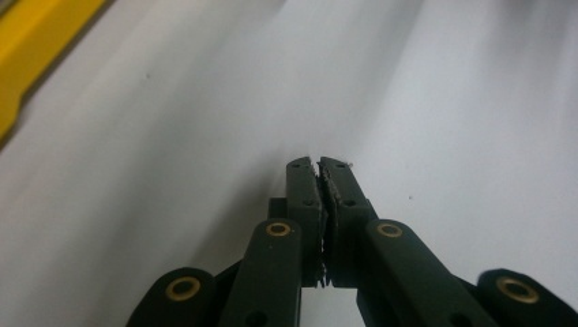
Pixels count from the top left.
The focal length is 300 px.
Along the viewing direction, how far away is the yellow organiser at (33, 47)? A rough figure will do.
0.10 m
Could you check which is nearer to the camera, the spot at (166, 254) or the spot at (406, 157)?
The spot at (166, 254)
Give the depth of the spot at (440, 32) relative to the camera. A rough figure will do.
0.16 m
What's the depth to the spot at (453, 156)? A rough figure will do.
0.14 m
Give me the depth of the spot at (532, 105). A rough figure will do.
0.16 m
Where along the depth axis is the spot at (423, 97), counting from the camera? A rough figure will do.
0.15 m
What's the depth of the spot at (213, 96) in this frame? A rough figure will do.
0.13 m
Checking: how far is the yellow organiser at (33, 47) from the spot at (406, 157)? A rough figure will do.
0.15 m
